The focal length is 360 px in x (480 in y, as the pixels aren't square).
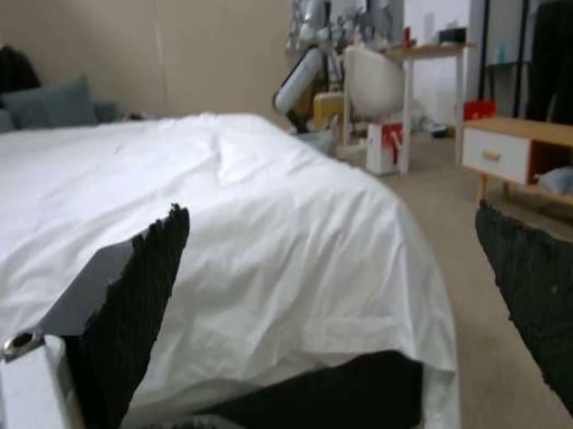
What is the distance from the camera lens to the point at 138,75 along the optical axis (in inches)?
141.23

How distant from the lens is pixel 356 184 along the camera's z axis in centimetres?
61.9

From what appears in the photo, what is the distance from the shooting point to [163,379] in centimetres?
48.0

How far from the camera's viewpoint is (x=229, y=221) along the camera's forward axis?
535 millimetres

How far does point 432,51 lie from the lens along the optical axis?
8.389 ft

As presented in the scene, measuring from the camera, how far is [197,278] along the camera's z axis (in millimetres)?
500

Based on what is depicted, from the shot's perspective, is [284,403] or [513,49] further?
[513,49]

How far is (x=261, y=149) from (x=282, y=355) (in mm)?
433

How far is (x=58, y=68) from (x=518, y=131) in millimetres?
3794

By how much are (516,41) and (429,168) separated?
179.6cm

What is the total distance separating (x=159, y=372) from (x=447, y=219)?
183.7 centimetres

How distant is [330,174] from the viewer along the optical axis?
0.664 metres

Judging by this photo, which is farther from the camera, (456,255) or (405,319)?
(456,255)

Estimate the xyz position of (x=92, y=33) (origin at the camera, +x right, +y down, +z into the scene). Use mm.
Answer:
(-1819, -1284, 3455)

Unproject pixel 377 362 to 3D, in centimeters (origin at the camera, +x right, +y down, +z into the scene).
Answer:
(15.4, 18.7, 58.5)

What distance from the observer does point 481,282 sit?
139.6 cm

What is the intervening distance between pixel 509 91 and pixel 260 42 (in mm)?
2691

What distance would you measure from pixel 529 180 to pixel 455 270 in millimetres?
612

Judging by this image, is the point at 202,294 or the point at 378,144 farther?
the point at 378,144

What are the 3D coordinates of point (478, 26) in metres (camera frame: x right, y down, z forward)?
(1.958, -1.440, 3.498)

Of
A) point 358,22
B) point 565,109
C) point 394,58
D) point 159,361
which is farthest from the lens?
point 358,22

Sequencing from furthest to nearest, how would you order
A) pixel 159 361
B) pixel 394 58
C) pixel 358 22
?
pixel 358 22 → pixel 394 58 → pixel 159 361

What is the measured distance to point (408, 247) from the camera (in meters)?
0.579
